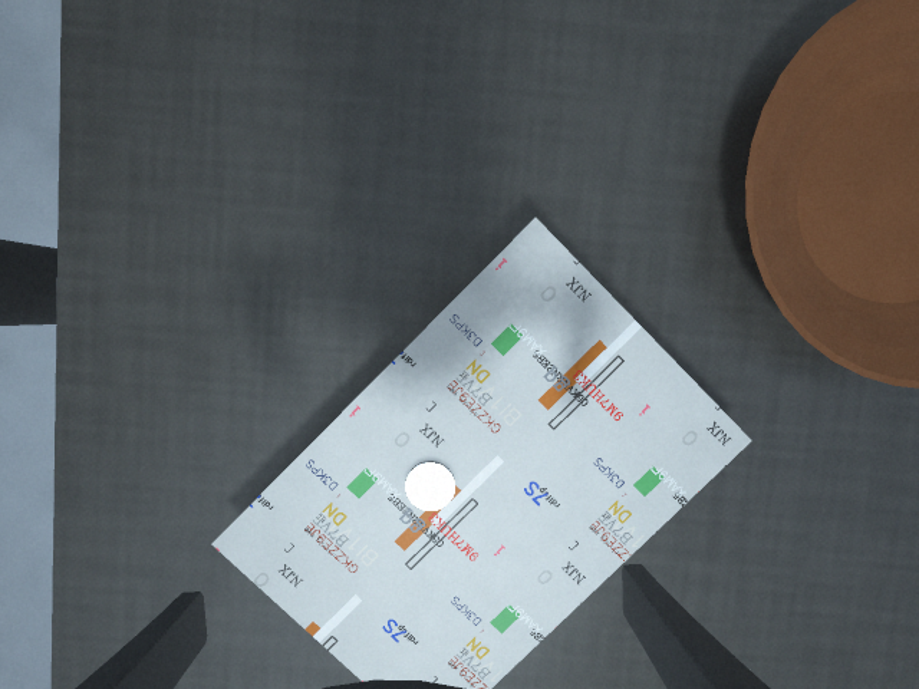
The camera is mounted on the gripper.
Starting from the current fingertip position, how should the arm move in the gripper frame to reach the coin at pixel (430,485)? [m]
right 0.001, up 0.002, forward 0.070

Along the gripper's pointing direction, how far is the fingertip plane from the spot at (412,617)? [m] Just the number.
0.072

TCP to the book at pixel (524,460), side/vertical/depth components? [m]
right 0.041, up 0.012, forward 0.071

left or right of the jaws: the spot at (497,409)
right

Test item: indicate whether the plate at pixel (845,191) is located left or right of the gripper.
right

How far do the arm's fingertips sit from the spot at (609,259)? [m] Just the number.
0.156

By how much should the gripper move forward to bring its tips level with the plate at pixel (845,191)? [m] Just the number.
0.084

